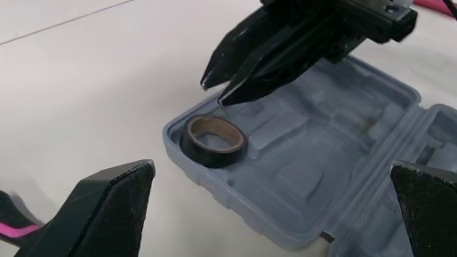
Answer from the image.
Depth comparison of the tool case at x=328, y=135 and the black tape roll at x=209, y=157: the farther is the tool case.
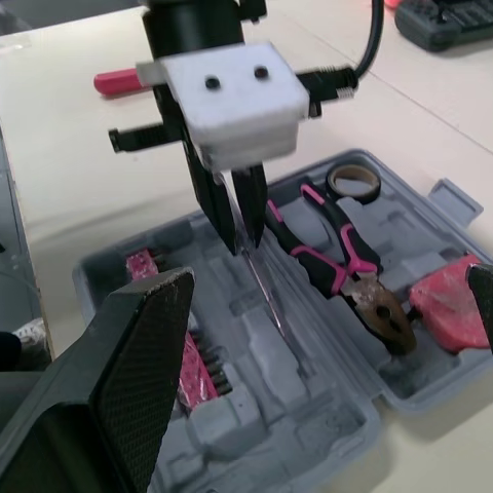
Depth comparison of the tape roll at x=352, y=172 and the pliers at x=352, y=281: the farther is the tape roll.
